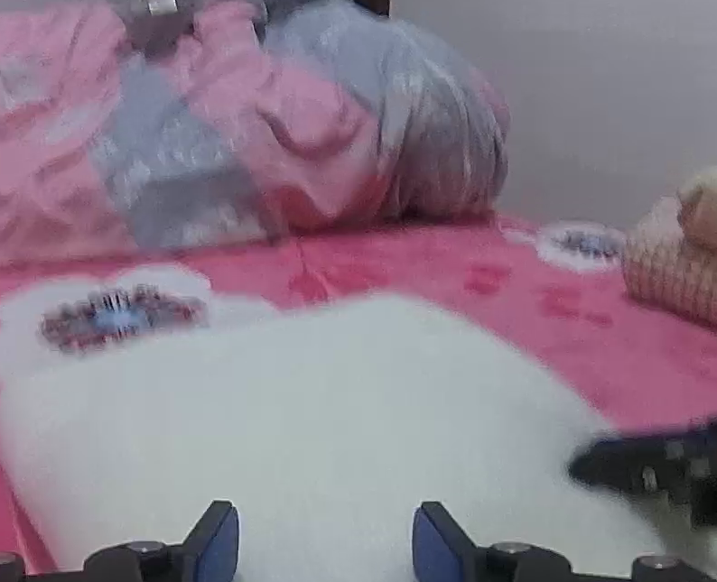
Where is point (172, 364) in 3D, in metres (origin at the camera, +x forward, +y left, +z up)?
(0.287, 0.082, -0.032)

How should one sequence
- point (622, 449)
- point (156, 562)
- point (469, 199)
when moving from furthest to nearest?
point (469, 199)
point (622, 449)
point (156, 562)

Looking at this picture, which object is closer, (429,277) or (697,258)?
(697,258)

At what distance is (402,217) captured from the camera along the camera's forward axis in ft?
2.985

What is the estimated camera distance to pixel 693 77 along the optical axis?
1.418 meters

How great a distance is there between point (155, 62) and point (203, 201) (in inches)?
13.84

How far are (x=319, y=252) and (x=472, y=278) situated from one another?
0.535 feet

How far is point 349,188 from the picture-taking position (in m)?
0.782

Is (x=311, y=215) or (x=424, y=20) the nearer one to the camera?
(x=311, y=215)

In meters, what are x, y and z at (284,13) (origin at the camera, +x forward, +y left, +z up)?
(0.983, 0.109, 0.434)

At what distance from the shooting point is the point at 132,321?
0.497 metres

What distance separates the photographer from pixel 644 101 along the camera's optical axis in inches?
60.58

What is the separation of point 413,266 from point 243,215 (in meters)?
0.185

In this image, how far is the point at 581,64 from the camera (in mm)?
1667

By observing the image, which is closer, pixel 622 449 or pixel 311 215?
pixel 622 449

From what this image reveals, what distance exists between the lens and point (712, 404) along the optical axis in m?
0.398

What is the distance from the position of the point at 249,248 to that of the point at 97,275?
0.567ft

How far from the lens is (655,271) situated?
60.7cm

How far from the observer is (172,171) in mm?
666

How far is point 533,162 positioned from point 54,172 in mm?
1472

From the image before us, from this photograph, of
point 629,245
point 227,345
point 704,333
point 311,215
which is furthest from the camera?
point 311,215

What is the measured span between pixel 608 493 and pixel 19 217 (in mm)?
581

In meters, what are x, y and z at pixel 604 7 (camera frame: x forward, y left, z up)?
(1.579, -0.647, 0.755)
